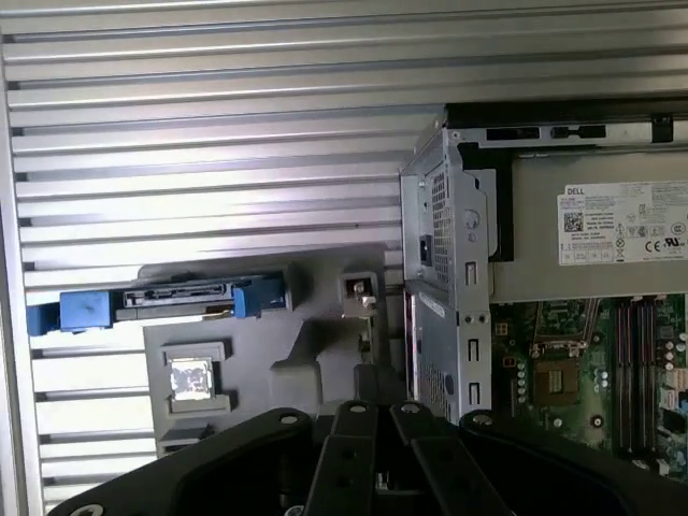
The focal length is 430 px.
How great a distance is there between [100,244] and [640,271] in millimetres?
407

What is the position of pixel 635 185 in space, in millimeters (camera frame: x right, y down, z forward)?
(154, -41, 223)

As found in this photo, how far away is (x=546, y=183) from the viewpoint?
0.729 feet

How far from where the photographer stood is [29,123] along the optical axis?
14.62 inches

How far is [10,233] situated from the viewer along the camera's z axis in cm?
37.6

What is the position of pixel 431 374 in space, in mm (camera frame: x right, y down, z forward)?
(56, 73, 276)

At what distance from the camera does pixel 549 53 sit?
1.213 feet

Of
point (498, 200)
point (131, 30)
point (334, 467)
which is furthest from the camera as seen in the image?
point (131, 30)

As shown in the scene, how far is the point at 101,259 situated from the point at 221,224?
11.4 cm

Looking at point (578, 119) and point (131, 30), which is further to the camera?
point (131, 30)

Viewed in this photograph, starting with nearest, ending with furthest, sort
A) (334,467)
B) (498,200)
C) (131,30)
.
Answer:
(334,467) → (498,200) → (131,30)

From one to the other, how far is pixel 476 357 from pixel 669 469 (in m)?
0.307

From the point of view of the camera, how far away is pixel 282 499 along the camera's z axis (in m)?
0.105

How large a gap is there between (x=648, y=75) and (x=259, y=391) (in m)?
0.443

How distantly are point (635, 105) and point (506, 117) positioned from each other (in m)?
0.066

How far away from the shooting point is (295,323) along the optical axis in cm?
37.3

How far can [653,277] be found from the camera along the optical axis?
225 millimetres

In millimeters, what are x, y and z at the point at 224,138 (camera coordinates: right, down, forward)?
(-106, -110, 373)

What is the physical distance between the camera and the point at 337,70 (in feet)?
1.216

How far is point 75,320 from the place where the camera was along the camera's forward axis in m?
0.220

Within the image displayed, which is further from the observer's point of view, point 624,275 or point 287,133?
point 287,133

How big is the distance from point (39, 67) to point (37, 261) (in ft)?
0.562

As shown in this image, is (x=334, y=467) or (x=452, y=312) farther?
(x=452, y=312)
